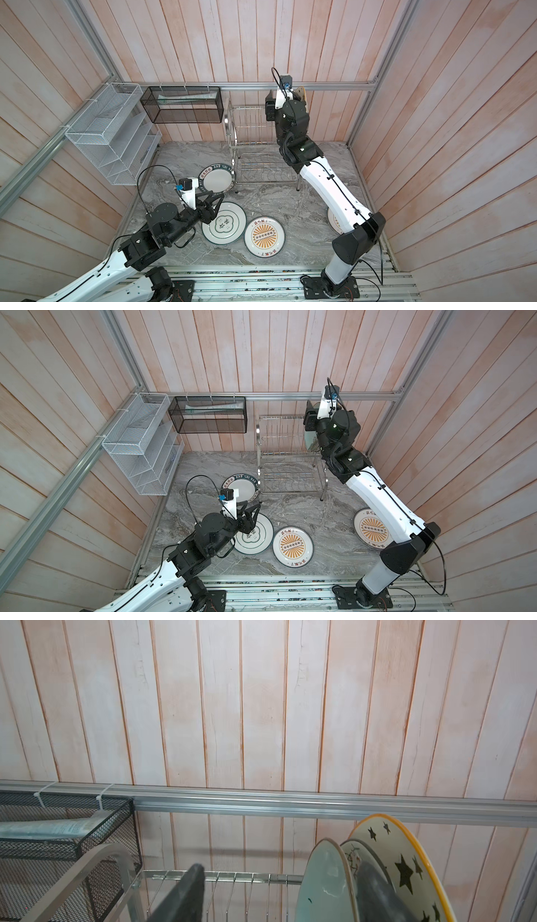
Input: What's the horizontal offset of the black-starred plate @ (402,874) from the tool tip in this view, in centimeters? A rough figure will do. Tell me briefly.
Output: Approximately 10 cm right.
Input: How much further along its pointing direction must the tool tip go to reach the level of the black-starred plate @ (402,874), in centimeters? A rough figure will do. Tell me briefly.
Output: 7 cm in the pointing direction.
